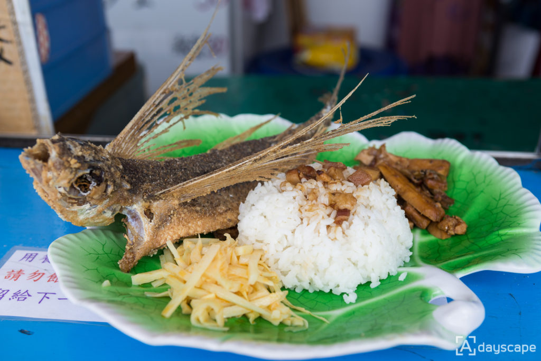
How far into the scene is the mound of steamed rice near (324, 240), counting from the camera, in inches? 14.3
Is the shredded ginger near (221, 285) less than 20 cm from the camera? No.
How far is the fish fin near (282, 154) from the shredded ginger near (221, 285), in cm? 8.4
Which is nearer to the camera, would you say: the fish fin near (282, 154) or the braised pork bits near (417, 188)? fish fin
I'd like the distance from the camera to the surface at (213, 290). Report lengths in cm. 32.6
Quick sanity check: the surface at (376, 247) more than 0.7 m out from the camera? No.
